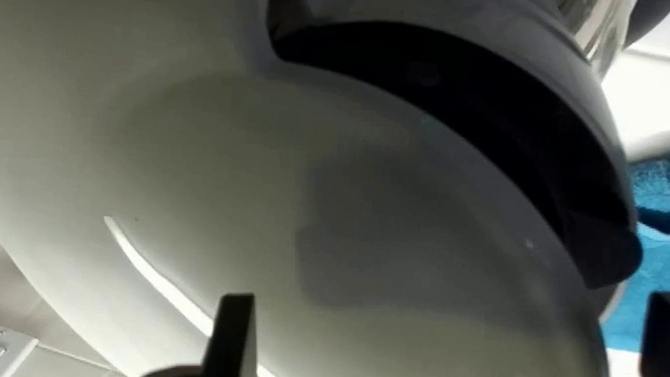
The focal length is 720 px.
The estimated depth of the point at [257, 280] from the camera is 0.18 m.
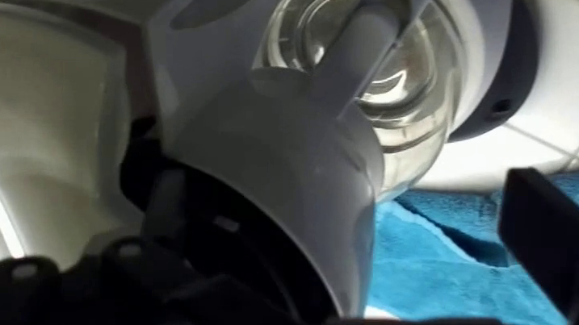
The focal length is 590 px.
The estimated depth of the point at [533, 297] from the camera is 0.57 m.
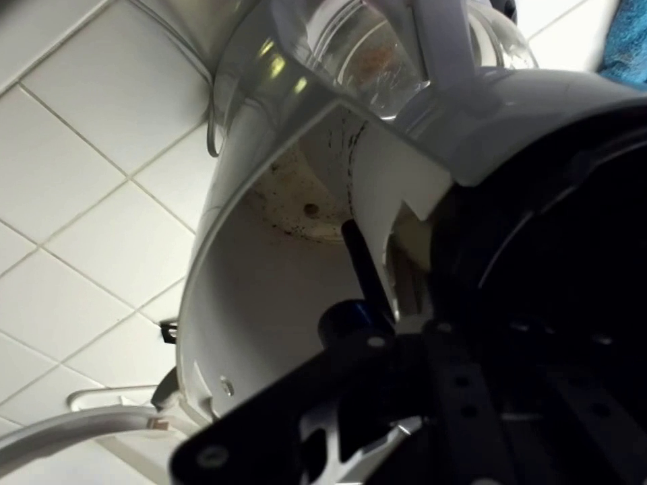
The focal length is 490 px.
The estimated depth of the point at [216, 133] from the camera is 0.44 m.
